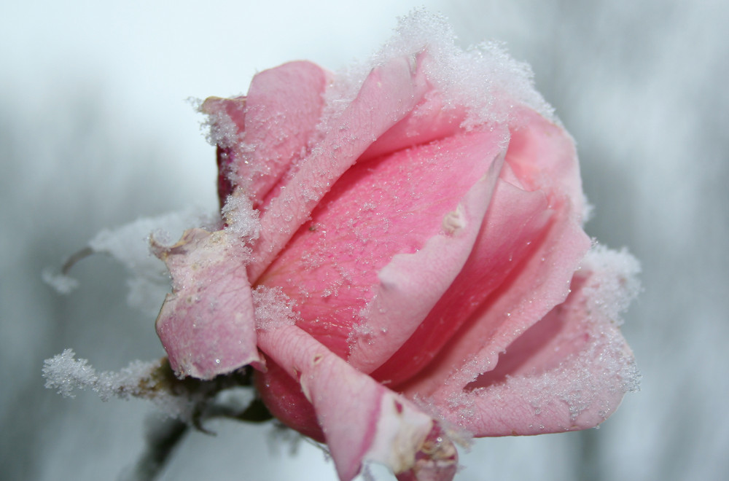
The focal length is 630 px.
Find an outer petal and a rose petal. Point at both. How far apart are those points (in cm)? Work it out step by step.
Outer petal: at (504, 267), depth ≈ 7.7 cm
Rose petal: at (388, 232), depth ≈ 7.2 cm
Gap in the image plane ≈ 1.5 cm
Depth gap = 7.7 - 7.2 = 0.5 cm
Total distance = √(gap in the image plane² + depth gap²) = √(1.5² + 0.5²) = 1.6 cm
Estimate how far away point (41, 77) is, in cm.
11.4
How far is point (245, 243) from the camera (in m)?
0.072
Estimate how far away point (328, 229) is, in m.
0.075
